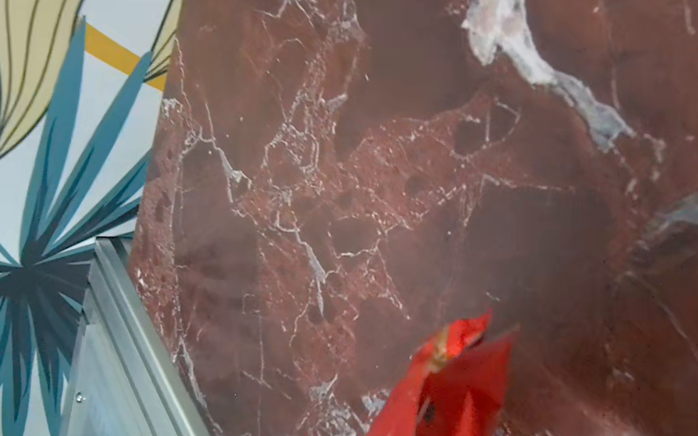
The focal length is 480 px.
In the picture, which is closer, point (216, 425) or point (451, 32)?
point (451, 32)

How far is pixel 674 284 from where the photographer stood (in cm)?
10.7

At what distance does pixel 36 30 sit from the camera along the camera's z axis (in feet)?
1.13

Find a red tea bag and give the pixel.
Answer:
(428,432)

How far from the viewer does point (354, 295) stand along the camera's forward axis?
194 millimetres

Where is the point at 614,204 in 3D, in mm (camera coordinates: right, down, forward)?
(70, -3, 119)

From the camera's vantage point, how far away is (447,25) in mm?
163

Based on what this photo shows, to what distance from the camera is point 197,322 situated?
0.30 meters

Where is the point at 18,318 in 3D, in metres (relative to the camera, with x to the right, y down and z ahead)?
(-0.271, 0.081, 0.434)

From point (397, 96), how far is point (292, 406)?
0.14 meters

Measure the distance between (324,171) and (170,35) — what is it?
0.784 ft

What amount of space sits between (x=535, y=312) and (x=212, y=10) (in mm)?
240

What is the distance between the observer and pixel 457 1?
161 mm

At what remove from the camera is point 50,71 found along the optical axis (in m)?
0.36

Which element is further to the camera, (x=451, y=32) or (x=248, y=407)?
(x=248, y=407)

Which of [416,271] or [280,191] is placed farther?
[280,191]

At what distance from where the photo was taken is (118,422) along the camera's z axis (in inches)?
15.05

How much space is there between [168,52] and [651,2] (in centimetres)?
35.2
